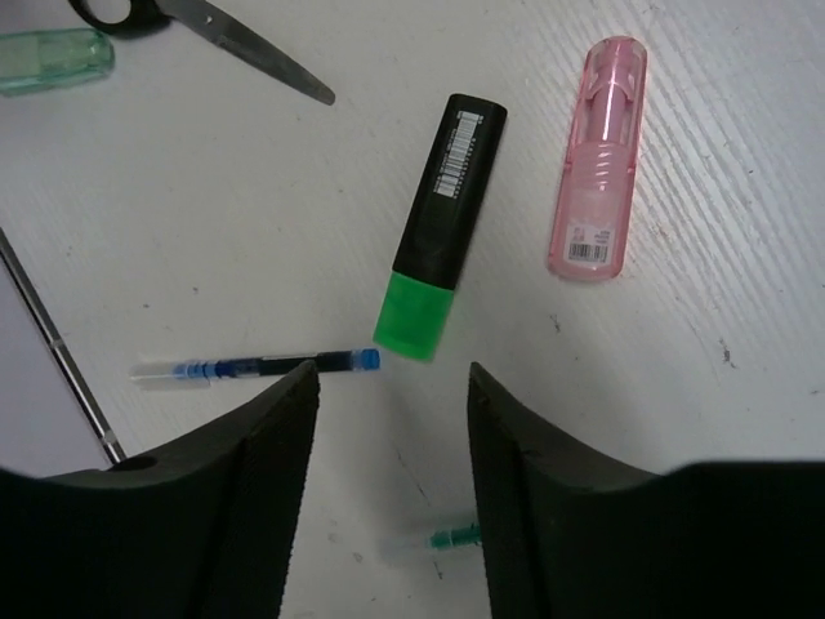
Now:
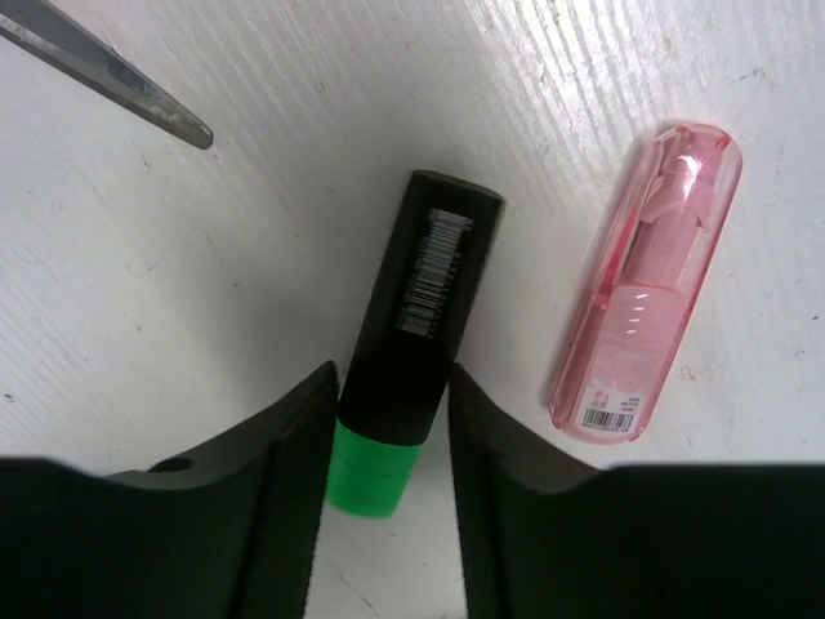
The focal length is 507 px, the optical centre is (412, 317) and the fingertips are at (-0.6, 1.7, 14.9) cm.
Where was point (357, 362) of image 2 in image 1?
[407, 226]
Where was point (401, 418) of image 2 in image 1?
[435, 260]
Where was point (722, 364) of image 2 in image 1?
[685, 219]
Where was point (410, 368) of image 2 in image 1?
[445, 221]
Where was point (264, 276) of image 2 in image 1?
[357, 182]
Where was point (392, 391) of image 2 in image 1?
[432, 239]
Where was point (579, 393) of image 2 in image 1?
[564, 234]
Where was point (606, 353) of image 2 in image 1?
[577, 196]
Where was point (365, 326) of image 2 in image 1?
[415, 200]
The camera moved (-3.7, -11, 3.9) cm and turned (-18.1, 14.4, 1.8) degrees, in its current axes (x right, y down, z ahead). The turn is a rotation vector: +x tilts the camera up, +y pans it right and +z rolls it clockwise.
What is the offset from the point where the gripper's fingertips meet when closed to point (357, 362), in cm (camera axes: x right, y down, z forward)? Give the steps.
Match in image 1: (407, 226)
Lens distortion: small
With the camera's turn undone = (407, 226) rotated by (18.1, -14.4, -1.8) degrees = (260, 38)
Shift in y = 38 - 362 = -324 px
Pixels from centre = 38 - 317 = -279 px
Depth = (focal length · move down - pixels from centre · move ahead) / shift = (507 · (-11) - (-279) · 3.9) / (-324) = (-5577 - (-1088.1)) / (-324) = -4488.9 / (-324) = 13.9 cm
Right of the camera = (x - centre x) · depth / focal length = (357 - 412) · 13.9 / 507 = -1.5 cm
Down from the camera = (y - centre y) · depth / focal length = (362 - 317) · 13.9 / 507 = 1.2 cm
From the fingertips = (right, down, depth) - fingertips = (-1.5, 1.2, 13.9) - (-0.6, 1.7, 14.9) = (-0.9, -0.5, -1.0) cm
Between the fingers? maybe
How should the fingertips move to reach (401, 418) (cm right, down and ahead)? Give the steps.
Match in image 1: (435, 260)
Lens distortion: small
With the camera's turn undone = (435, 260) rotated by (18.1, -14.4, -1.8) degrees = (296, 83)
Shift in y = 83 - 418 = -335 px
Pixels from centre = 83 - 317 = -234 px
Depth = (focal length · move down - pixels from centre · move ahead) / shift = (507 · (-11) - (-234) · 3.9) / (-335) = (-5577 - (-912.6)) / (-335) = -4664.4 / (-335) = 13.9 cm
Right of the camera = (x - centre x) · depth / focal length = (401 - 412) · 13.9 / 507 = -0.3 cm
Down from the camera = (y - centre y) · depth / focal length = (418 - 317) · 13.9 / 507 = 2.8 cm
From the fingertips = (right, down, depth) - fingertips = (-0.3, 2.8, 13.9) - (-0.6, 1.7, 14.9) = (0.3, 1.1, -1.0) cm
Between the fingers? yes
